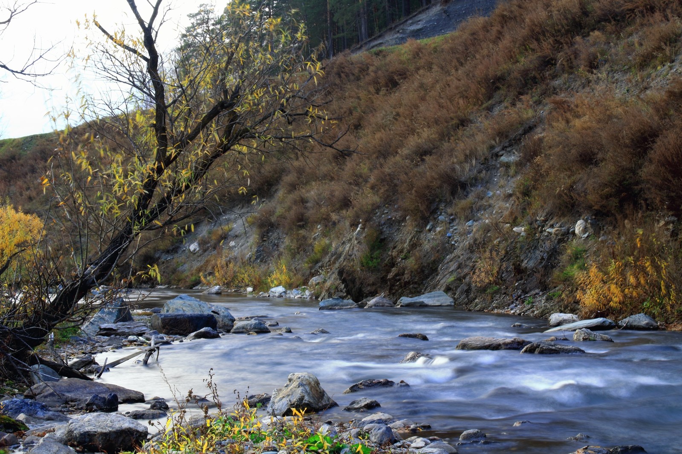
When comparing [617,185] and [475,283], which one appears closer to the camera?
[617,185]

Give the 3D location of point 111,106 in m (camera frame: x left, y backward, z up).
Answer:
(2.12, -4.86, 1.12)

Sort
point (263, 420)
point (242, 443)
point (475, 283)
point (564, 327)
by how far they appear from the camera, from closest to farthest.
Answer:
point (242, 443)
point (263, 420)
point (564, 327)
point (475, 283)

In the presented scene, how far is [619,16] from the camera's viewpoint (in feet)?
47.5

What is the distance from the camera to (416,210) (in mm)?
13344

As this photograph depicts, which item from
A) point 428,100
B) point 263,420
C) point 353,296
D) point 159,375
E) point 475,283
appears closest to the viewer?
point 263,420

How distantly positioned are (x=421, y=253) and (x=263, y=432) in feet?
31.7

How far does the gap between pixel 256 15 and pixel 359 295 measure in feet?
28.6

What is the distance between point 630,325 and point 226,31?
6.65 m

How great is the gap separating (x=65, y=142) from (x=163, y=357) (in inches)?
141

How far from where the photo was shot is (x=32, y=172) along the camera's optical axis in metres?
39.6

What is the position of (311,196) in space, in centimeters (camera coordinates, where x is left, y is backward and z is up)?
(102, -1839, 108)

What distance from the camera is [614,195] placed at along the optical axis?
909cm

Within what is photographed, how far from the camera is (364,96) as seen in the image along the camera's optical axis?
2259 cm

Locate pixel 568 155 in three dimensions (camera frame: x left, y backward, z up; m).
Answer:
(-4.50, -10.38, 1.42)

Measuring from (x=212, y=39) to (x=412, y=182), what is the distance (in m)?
9.40

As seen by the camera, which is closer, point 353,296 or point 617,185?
point 617,185

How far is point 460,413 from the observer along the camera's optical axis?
454cm

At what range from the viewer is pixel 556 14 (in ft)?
51.8

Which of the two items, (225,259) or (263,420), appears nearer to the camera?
(263,420)

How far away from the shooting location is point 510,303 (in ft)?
32.5

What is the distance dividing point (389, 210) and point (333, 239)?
2.21 meters

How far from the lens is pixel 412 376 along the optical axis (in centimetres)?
583
